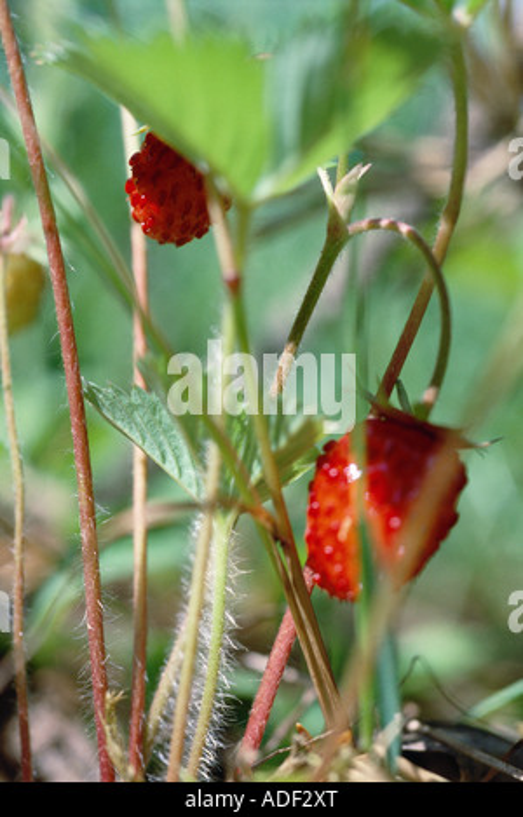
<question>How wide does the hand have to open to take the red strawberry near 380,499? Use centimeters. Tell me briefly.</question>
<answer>The real width of the red strawberry near 380,499 is roughly 1.6 cm.</answer>
